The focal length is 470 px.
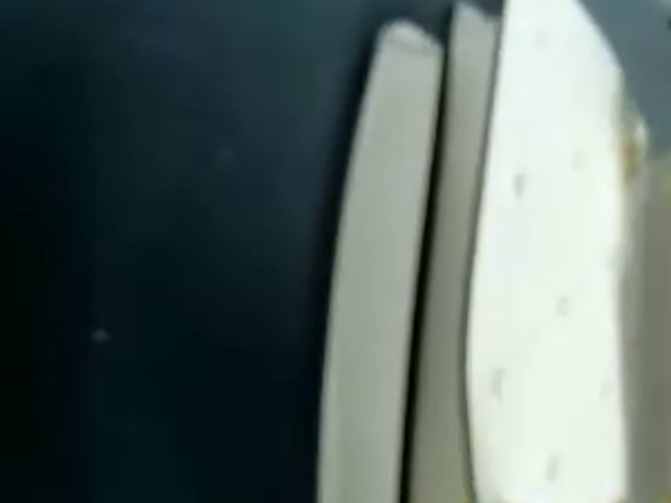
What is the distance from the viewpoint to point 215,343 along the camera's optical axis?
0.115 metres

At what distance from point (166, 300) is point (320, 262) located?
0.151ft

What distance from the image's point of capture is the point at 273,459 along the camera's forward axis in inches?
4.58

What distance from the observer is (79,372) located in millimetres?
95

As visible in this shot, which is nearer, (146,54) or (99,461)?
(99,461)

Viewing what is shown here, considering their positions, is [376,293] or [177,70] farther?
[376,293]

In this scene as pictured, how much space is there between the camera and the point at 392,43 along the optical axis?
0.535 ft

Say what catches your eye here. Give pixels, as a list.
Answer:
- bag (549, 267)

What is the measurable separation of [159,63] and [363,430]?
11.6 cm

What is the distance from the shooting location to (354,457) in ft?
0.412

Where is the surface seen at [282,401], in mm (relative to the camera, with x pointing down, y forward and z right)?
(38, 122, -15)

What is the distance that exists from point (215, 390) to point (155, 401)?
16 millimetres

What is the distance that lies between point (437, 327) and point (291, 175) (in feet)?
0.211

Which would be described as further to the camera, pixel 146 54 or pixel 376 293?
pixel 376 293

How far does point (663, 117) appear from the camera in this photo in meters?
0.360

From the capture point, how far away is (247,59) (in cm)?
13.1

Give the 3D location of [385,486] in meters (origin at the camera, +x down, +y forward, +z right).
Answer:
(0.068, 0.126, 0.012)

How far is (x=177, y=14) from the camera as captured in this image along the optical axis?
0.394ft
